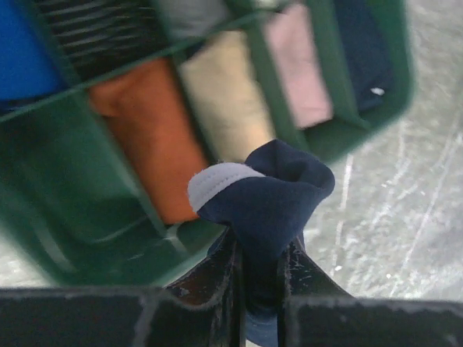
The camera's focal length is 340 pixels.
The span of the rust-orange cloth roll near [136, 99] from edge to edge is 5 cm.
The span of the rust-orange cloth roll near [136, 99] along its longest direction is 10 cm.
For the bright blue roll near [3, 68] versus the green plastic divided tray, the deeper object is the green plastic divided tray.
